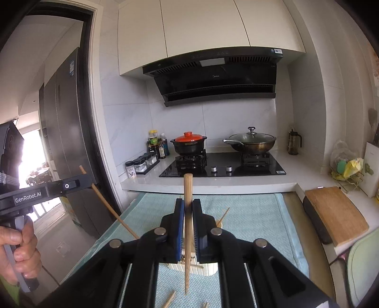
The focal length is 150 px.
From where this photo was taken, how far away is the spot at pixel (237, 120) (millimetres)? 1105 millimeters
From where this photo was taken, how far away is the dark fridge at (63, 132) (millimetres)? 859 millimeters
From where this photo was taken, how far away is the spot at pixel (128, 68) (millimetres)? 792 millimeters
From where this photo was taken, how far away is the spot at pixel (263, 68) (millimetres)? 731 millimeters
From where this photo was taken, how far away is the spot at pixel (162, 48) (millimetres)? 693 millimeters
